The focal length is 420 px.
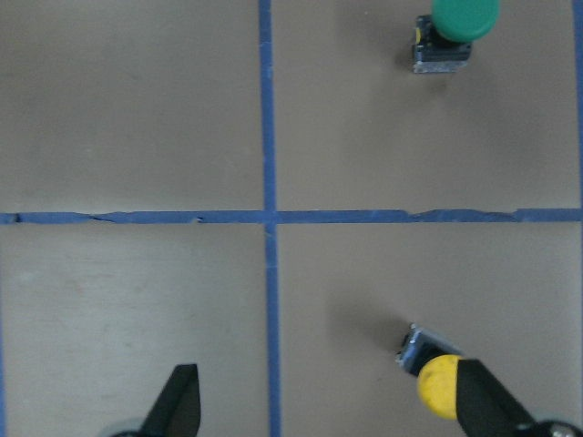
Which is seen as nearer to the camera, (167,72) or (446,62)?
(446,62)

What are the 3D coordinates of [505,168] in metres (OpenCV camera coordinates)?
(0.157, -0.037, 0.314)

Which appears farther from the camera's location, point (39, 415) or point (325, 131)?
point (39, 415)

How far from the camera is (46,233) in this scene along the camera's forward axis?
1.154 ft

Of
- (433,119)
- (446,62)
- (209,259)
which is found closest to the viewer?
(446,62)

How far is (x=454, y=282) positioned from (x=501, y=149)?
105mm

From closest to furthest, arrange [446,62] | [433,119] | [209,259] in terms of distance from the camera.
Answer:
[446,62], [433,119], [209,259]

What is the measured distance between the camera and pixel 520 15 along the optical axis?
0.309m

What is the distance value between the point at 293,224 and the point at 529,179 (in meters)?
0.179

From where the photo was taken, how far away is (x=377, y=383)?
12.97 inches

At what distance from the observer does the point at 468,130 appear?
0.316 metres

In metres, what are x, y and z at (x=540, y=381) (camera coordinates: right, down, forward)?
(0.186, 0.123, 0.317)

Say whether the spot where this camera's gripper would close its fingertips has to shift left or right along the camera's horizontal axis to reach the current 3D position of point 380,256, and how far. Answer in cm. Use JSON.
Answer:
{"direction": "right", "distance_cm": 5.5}

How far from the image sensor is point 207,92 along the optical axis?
334 mm

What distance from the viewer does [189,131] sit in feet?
1.106

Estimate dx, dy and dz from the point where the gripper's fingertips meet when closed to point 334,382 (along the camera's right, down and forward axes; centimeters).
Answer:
(2.1, 7.1, 17.3)

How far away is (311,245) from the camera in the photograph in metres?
0.331

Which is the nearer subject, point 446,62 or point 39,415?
point 446,62

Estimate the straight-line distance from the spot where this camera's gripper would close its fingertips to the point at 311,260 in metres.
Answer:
0.173

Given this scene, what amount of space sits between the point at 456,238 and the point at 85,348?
1.025ft

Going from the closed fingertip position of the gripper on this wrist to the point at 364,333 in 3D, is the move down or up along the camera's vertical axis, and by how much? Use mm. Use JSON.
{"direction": "down", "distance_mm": 32}

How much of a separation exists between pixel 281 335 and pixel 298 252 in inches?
2.66

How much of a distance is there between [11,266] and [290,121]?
26.3 centimetres

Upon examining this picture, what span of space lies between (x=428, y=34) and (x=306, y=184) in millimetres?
133

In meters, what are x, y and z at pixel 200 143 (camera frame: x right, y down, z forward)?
(-0.073, -0.060, 0.336)

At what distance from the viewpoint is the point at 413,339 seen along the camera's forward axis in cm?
31.8

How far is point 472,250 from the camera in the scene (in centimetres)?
31.9
